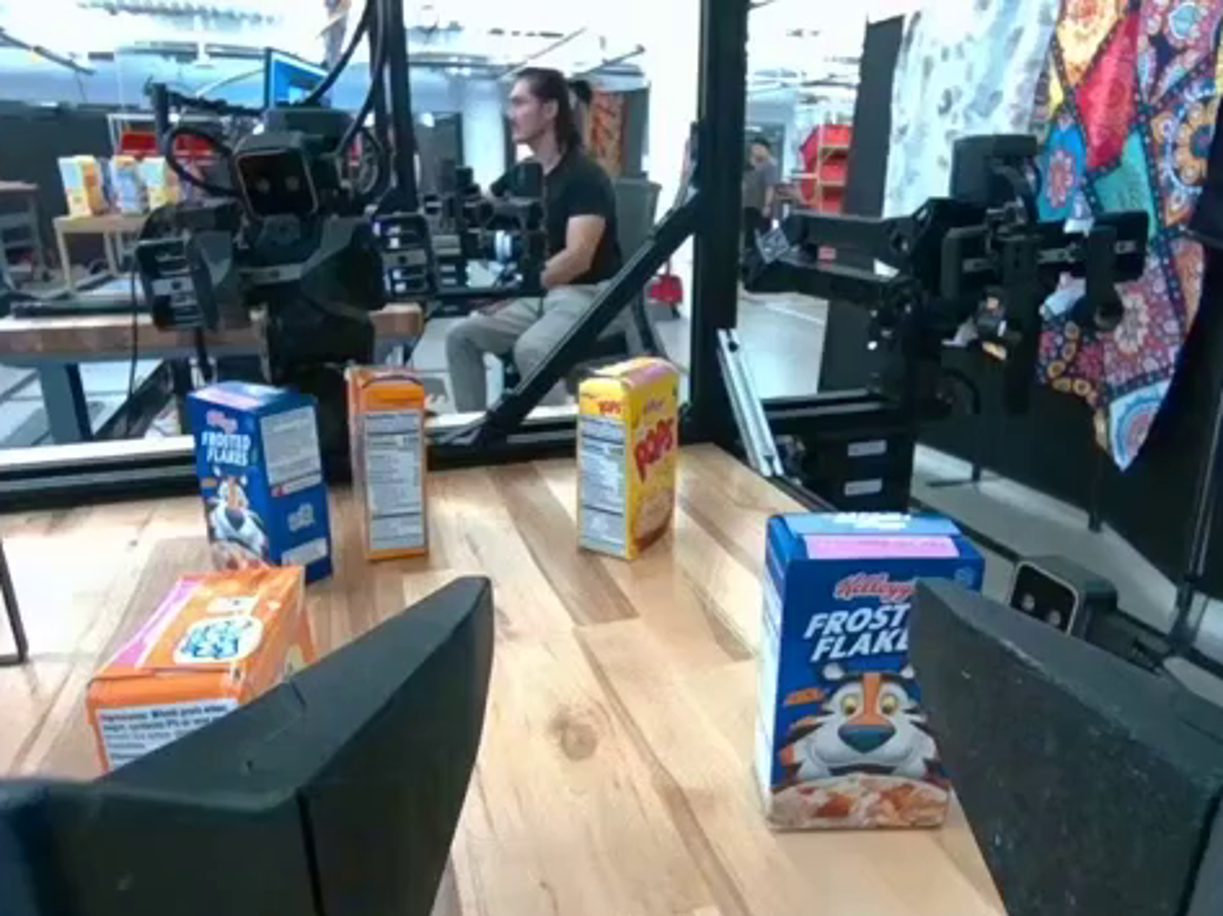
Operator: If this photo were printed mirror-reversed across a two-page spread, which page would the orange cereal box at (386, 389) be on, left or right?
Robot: right
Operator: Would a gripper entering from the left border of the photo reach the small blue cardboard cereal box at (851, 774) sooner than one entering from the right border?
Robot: no
